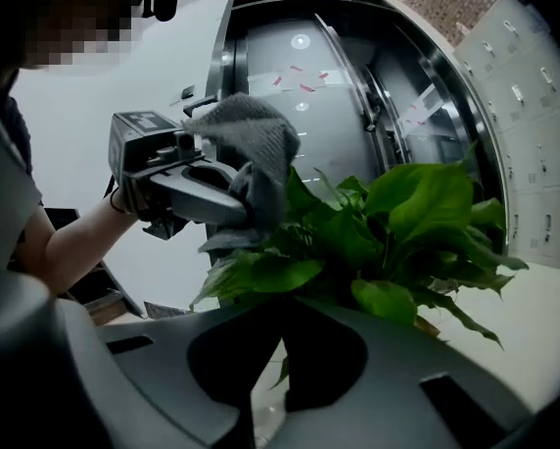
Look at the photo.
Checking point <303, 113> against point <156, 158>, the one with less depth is point <156, 158>.
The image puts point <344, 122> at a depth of 64.6 centimetres.
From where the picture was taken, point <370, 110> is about 53.5 centimetres away.
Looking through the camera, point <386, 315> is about 9.4 centimetres away.
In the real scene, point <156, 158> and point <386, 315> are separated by 25.8 centimetres, point to point.
